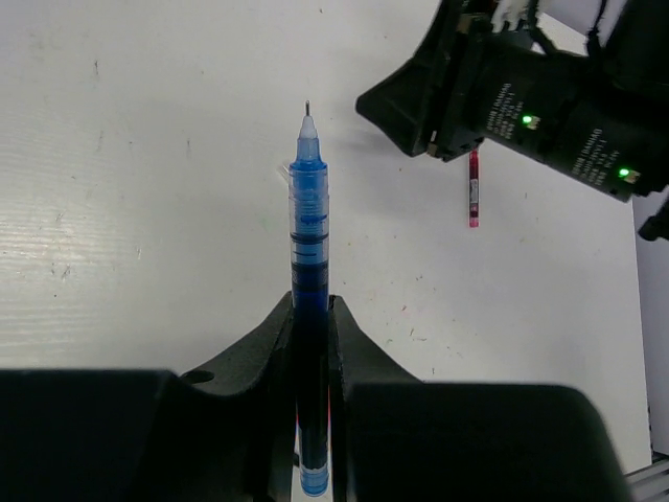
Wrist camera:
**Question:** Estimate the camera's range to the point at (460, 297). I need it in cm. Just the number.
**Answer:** 47.6

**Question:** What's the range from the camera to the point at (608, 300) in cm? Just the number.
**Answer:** 63.1

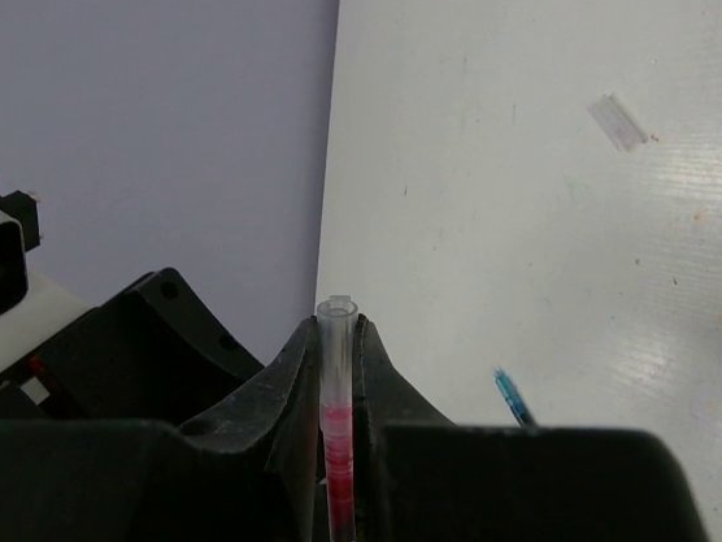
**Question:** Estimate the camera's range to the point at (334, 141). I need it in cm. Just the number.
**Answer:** 71.5

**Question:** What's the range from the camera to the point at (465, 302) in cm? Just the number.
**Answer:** 46.7

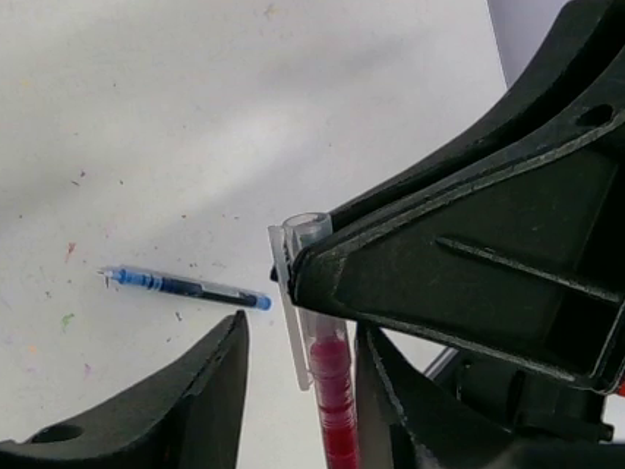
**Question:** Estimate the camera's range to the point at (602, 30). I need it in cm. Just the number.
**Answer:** 15.2

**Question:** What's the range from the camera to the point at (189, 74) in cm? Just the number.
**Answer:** 37.3

